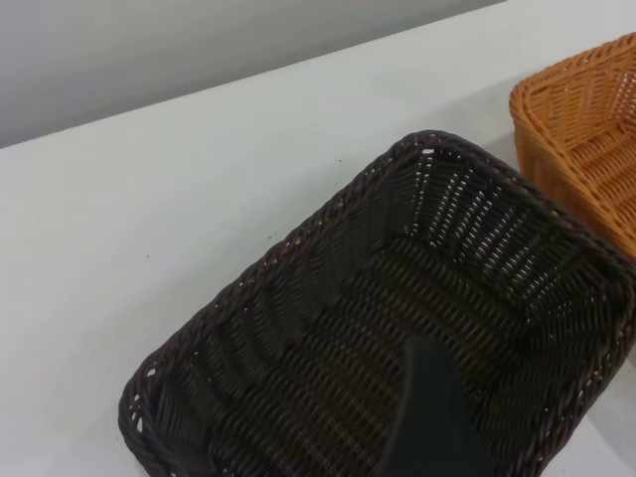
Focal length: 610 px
**Question:** I'm wondering how far the spot at [103, 444] is from the black basket seen at [299, 339].
**Answer:** 0.155 metres

**Question:** In terms of distance to the camera, which is greater: the spot at [267, 43] or the black basket seen at [299, 339]?
**Answer:** The spot at [267, 43]

**Question:** Which is farther away in this picture, the spot at [24, 286] or the spot at [617, 188]?
**Answer:** The spot at [617, 188]

**Question:** Need the farther of the spot at [189, 103] and the spot at [103, 444] from the camera.
**Answer:** The spot at [189, 103]

**Question:** Camera-to-spot at [621, 148] range?
**Answer:** 0.601 metres

**Question:** Give an estimate of the distance between the spot at [189, 103] and the spot at [267, 43].
**Answer:** 0.160 metres

